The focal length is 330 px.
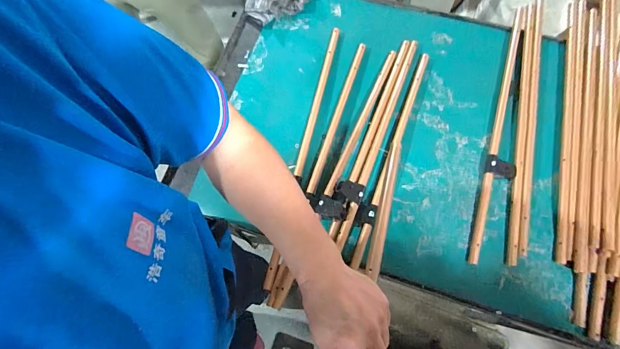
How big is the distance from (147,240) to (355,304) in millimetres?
208

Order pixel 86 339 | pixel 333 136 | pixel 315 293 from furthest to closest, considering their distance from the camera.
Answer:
pixel 333 136
pixel 315 293
pixel 86 339

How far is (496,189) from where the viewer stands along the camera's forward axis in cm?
67.5

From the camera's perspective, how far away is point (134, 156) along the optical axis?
0.222 meters

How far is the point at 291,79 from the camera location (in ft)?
2.547

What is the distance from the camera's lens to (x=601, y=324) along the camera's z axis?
58.3cm

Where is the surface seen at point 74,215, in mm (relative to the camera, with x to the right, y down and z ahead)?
(-134, 23, 187)

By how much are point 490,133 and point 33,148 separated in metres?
0.767

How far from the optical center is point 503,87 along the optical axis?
2.422 ft

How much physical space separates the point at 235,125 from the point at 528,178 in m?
0.603

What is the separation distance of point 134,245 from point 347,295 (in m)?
0.210

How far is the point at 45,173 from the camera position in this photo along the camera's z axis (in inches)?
6.72

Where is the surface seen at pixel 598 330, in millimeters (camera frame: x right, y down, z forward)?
(507, 275, 579)

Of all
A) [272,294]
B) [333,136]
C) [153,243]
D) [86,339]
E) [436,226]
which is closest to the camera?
[86,339]

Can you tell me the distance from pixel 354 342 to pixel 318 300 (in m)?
0.055

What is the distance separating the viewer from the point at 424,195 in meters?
0.676

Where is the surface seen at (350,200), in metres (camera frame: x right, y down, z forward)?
(0.079, 0.050, 0.638)

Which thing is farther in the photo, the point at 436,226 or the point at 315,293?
the point at 436,226

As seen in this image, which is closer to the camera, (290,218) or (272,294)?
(290,218)

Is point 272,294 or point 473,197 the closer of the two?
point 272,294

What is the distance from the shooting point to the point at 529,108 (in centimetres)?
72.3

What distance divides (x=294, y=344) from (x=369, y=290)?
1.132 meters

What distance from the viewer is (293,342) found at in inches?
52.53
